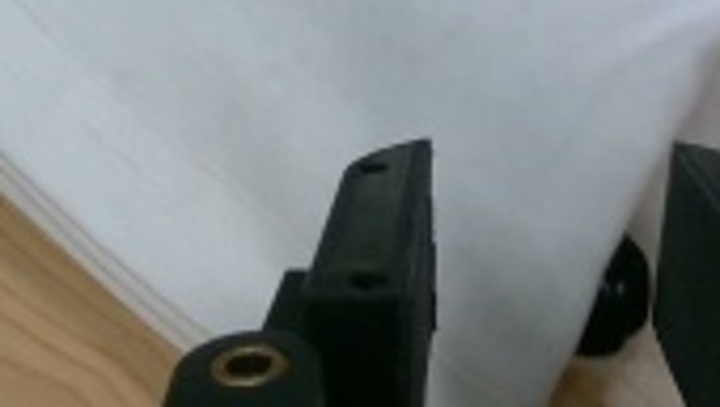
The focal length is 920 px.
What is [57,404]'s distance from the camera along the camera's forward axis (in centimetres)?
15.1

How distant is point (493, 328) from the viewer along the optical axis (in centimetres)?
10.8

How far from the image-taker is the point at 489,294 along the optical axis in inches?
4.30

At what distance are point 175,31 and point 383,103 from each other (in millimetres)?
43

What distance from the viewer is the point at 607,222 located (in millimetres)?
109

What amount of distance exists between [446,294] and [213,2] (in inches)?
2.88

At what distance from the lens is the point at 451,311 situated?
4.35 inches

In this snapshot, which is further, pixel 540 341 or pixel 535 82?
pixel 535 82

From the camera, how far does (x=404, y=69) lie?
0.14 meters

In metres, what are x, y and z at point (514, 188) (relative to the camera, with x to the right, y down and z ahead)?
(0.020, -0.002, 0.116)

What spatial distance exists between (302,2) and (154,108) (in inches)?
1.17

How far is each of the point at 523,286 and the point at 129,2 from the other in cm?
9.0

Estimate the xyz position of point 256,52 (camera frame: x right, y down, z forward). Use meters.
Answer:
(-0.016, -0.025, 0.152)

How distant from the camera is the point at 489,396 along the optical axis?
10.7 cm

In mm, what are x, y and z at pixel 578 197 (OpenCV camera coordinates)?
(27, -1, 112)

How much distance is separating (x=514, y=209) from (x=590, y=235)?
0.034 feet

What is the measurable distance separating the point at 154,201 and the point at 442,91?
0.05m

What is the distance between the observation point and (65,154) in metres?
0.16

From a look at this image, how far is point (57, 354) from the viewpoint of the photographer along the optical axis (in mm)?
156
